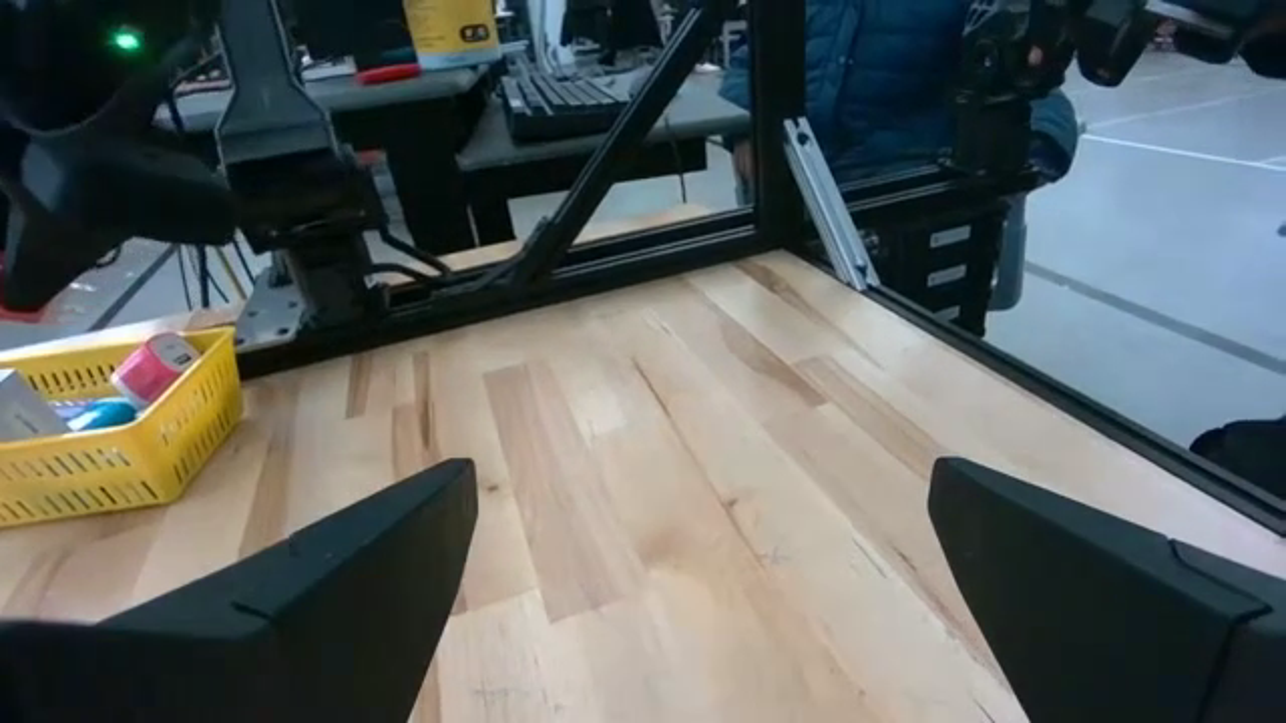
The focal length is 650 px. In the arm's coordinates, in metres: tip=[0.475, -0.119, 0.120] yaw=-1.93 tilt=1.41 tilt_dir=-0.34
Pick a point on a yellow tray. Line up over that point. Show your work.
Yellow tray: at (123, 468)
Where the gripper would land: below the picture
Gap right in the picture ≈ -0.288 m
Gap up in the picture ≈ 0.170 m
Picture right, in the arm's axes = (cos(yaw), sin(yaw)) = (cos(-1.93), sin(-1.93)) = (-0.352, -0.936)
Picture up, in the arm's axes = (-sin(yaw), cos(yaw)) = (0.936, -0.352)
Move = gap right * picture right + gap up * picture up = -0.288 * (-0.352, -0.936) + 0.170 * (0.936, -0.352) = (0.260, 0.210) m
Goal = tip + move = (0.475, -0.119) + (0.260, 0.210) = (0.735, 0.091) m
Length of the move = sqrt(0.260^2 + 0.210^2) = 0.334 m
Lined up before moving (within 0.02 m)? 0.334 >= 0.02, so no
